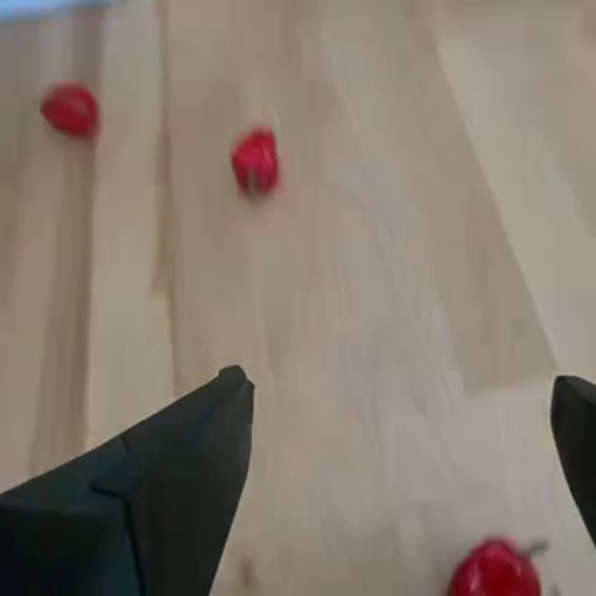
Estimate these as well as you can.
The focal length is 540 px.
Can you tell me the distance from the gripper's fingers to the small red pepper at (495, 571) in mm?
Answer:
137 millimeters
